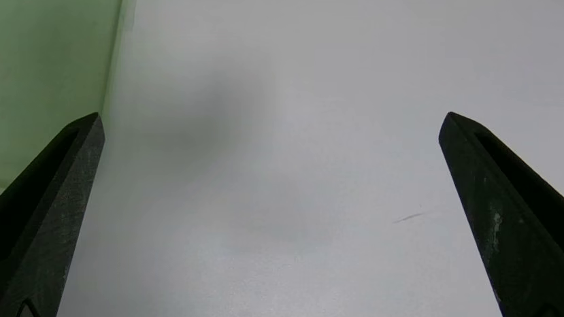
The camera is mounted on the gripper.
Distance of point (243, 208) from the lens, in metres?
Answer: About 0.269 metres
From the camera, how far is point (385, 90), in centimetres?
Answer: About 30.0 centimetres
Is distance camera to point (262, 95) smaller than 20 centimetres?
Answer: No
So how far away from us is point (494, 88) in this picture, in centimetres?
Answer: About 32.0 centimetres
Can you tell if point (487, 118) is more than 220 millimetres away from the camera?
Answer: Yes
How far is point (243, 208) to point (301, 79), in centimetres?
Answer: About 9.1 centimetres
